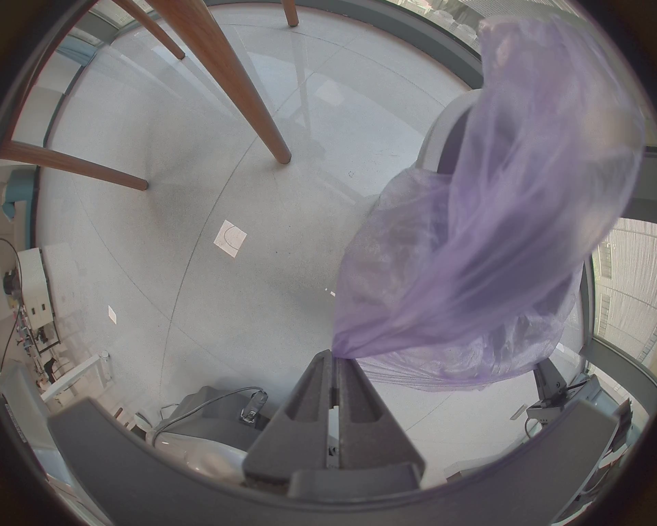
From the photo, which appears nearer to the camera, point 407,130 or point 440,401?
point 407,130

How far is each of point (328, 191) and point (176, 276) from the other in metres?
0.40

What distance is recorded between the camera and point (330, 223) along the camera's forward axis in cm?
31.8

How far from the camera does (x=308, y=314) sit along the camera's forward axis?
350mm

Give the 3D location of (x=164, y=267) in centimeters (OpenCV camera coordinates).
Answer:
(-40.7, 1.0, 34.3)

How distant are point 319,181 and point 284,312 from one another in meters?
0.26

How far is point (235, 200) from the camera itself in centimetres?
31.6

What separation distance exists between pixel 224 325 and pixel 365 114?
0.54 meters

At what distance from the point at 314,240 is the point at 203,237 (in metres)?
0.24

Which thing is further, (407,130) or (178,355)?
(178,355)

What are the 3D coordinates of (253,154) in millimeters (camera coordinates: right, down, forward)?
(-148, -213, 298)

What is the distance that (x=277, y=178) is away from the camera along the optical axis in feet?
1.00

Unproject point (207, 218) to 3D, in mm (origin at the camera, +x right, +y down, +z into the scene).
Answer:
(-255, -94, 322)

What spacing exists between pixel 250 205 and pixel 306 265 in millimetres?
159

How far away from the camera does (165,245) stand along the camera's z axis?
332mm

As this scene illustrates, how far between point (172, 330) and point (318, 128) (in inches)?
23.69

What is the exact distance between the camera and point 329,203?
1.023 ft

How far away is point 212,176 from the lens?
1.006 feet

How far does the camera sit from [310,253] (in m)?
0.33

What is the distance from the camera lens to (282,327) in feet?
1.17
